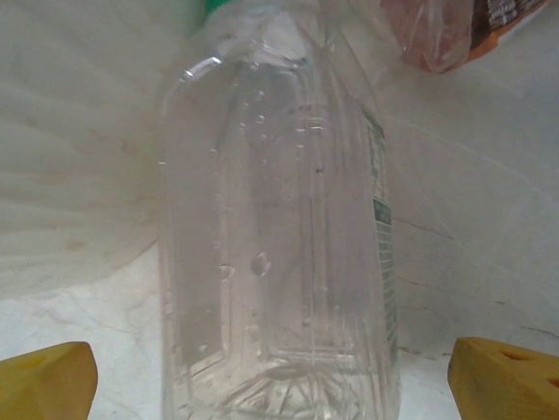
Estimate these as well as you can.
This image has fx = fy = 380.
Given the spot at pixel (308, 409) and the spot at pixel (138, 89), return the one farther from the camera.
Answer:
The spot at pixel (138, 89).
How far does the bin at (48, 179) lie from the point of view of this shot? A rough figure will do. Say it as you would aloud.
Answer:
Four inches.
depth from camera for the spot at pixel (70, 151)
A rough figure will do. Say it as you would aloud.
Answer:
Four inches.
